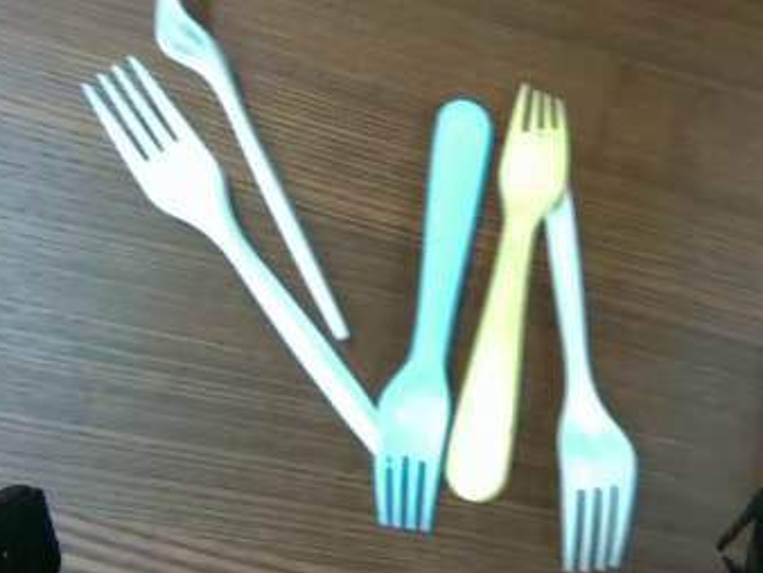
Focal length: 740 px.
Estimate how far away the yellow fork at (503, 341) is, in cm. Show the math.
True span ≈ 15.9 cm
Edge pixels: (474, 500), (548, 96)
Apparent span = √((548 - 474)² + (500 - 96)²) = 411 px
Depth = focal length × true span / apparent span = 740 × 15.9 / 411 = 28.6 cm
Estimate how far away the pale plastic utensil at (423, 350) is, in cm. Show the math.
True span ≈ 15.8 cm
Edge pixels: (396, 527), (461, 103)
Apparent span = √((461 - 396)² + (527 - 103)²) = 429 px
Depth = focal length × true span / apparent span = 740 × 15.8 / 429 = 27.3 cm
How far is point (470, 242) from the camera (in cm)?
27.7
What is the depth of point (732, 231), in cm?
29.8
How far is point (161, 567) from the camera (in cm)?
24.1
